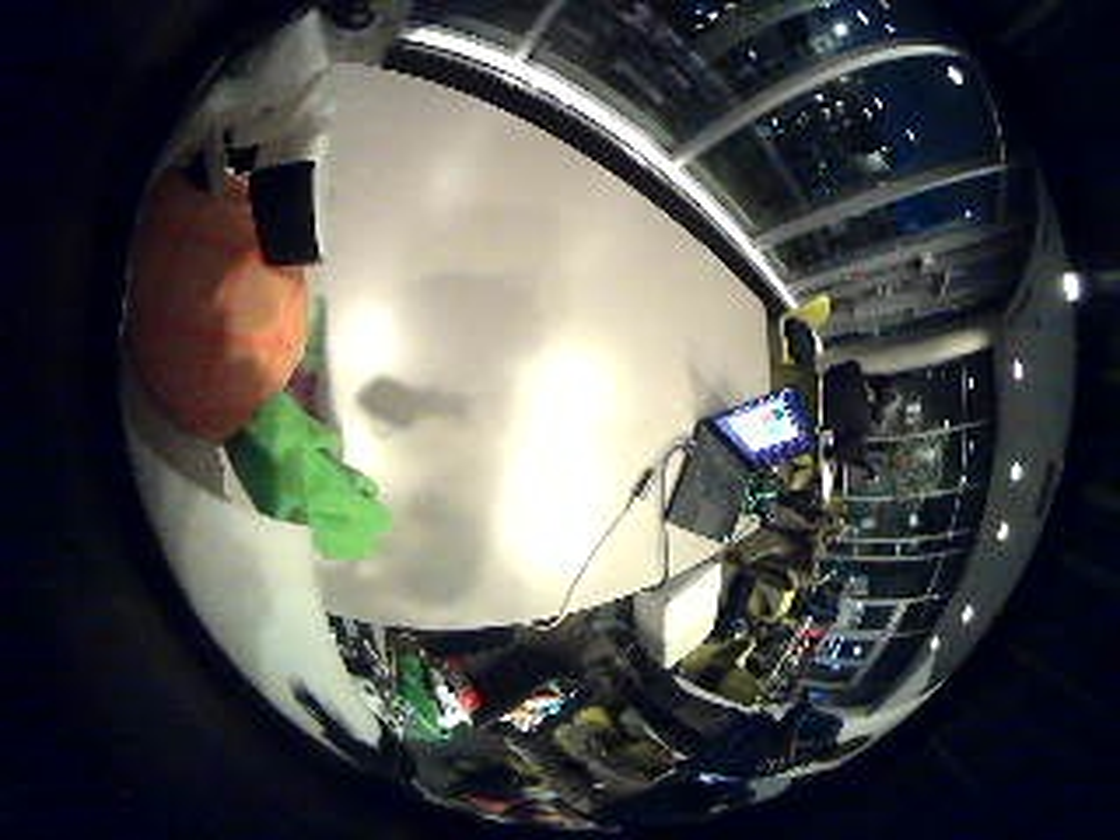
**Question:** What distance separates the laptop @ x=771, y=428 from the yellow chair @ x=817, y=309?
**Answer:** About 1950 mm.

